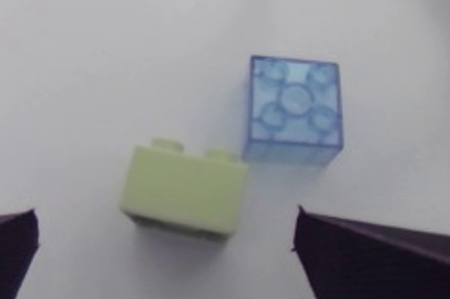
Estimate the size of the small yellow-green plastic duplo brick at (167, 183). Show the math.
True span ≈ 3.1 cm
Opposite edges: (127, 176), (240, 198)
Span in the image = √((240 - 127)² + (198 - 176)²) = 115 px
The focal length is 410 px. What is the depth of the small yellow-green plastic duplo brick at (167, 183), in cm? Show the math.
Depth = focal length × true span / span in the image = 410 × 3.1 / 115 = 11.1 cm
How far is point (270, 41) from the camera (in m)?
0.160
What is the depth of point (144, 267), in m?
0.130
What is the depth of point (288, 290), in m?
0.123
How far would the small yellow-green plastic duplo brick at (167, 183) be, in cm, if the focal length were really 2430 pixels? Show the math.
Depth = focal length × true span / span in the image = 2430 × 3.1 / 115 = 65.5 cm
